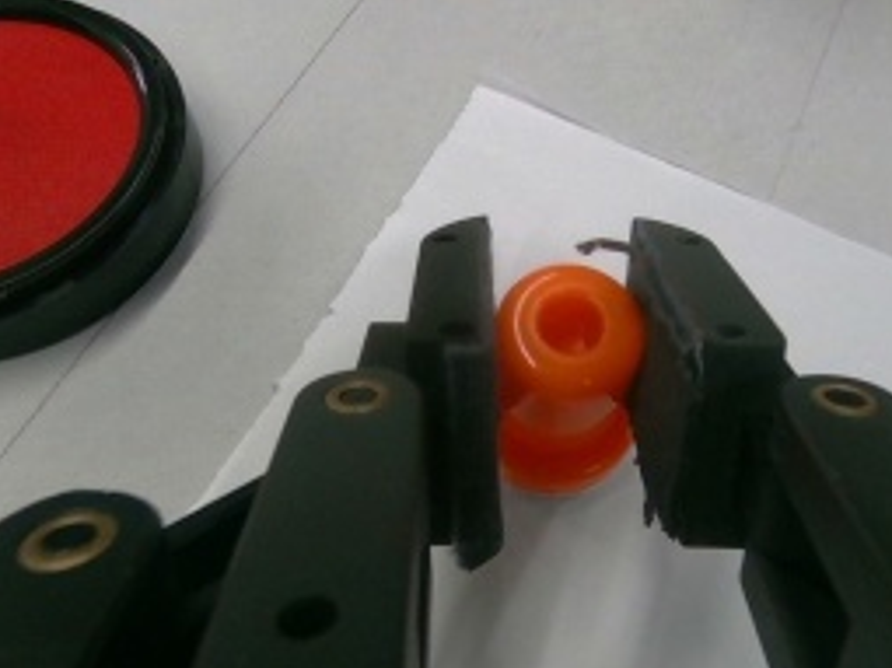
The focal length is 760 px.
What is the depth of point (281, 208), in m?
0.133
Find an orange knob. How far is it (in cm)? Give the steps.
Pixel: (571, 334)
Edges: (570, 267), (570, 491)
Size in the image = 491 − 267 = 224 px
True size ≈ 3.2 cm
Distance = focal length × true size ÷ size in the image = 760 × 3.2 ÷ 224 = 10.9 cm
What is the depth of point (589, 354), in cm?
9.6
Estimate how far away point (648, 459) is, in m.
0.092
